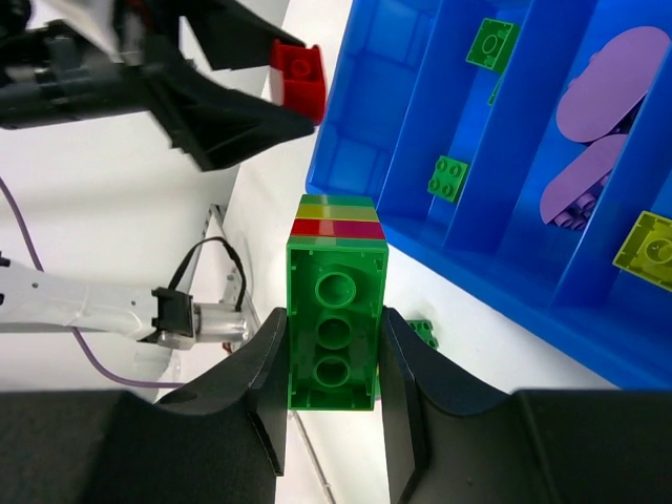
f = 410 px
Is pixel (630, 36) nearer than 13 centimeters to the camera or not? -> no
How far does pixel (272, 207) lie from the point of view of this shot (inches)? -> 26.3 inches from the camera.
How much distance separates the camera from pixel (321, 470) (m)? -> 0.483 meters or so.
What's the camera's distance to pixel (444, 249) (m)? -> Maybe 0.274 meters.
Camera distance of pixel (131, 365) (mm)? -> It's roughly 1147 millimeters from the lens.
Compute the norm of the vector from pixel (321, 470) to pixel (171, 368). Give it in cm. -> Estimated: 74.9 centimeters.
